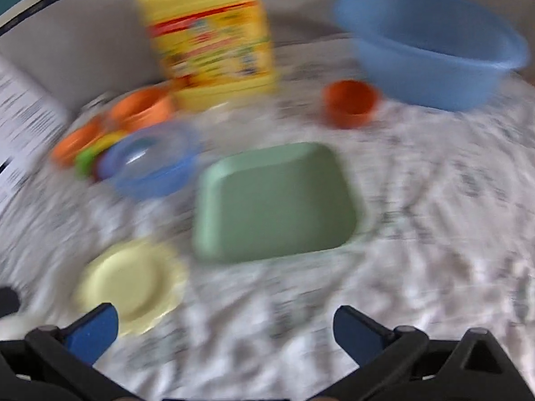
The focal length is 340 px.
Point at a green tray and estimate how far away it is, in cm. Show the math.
Location: (276, 204)
Edge pixels: (194, 214), (353, 190)
Apparent size = sqrt((353 - 194)**2 + (214 - 190)**2) = 161 px
Real size ~ 15.4 cm
Depth = focal length * real size / apparent size = 340 * 15.4 / 161 = 32.5 cm
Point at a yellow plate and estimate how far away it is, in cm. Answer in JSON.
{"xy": [131, 279], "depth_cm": 29.2}
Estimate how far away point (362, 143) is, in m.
0.34
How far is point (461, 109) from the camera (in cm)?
32.1
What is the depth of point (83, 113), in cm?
59.8
